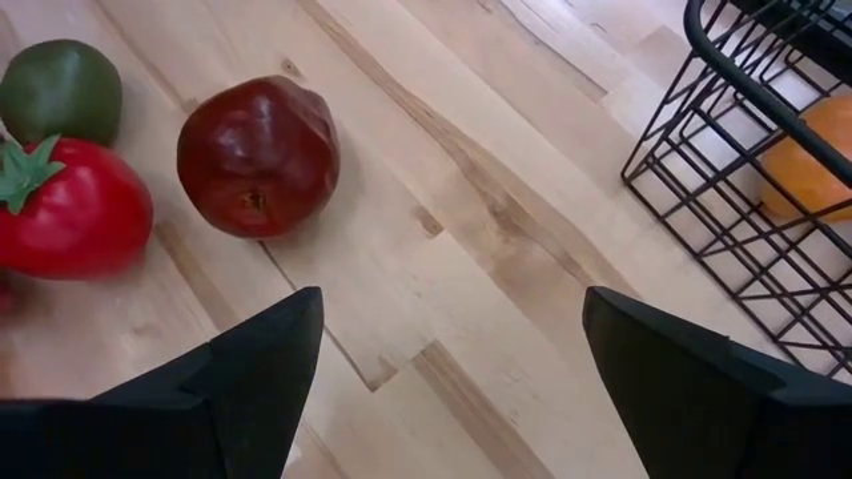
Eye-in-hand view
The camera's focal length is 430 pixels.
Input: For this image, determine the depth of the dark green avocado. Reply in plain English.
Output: Seen from the camera, the dark green avocado lies at a depth of 23.2 cm.
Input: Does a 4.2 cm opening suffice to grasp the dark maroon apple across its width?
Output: no
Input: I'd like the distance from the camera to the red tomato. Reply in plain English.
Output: The picture puts the red tomato at a depth of 19.1 cm.
